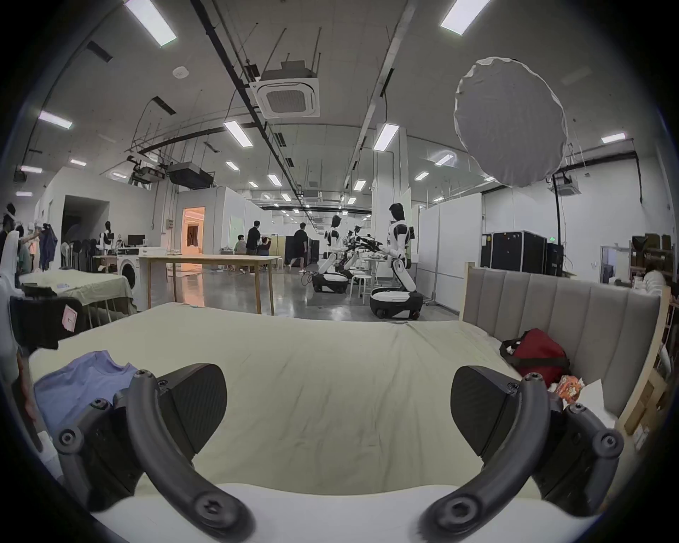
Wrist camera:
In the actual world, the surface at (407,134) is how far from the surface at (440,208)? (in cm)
Just about 394.0 centimeters.
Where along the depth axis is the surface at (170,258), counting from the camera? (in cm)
It's 169.0 centimeters away.
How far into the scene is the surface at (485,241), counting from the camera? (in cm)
Around 378.9 centimeters.
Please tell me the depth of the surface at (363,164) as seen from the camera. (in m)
6.492 meters from the camera.
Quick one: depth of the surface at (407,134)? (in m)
Depth: 5.214 meters.
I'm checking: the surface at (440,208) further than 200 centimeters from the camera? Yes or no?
Yes
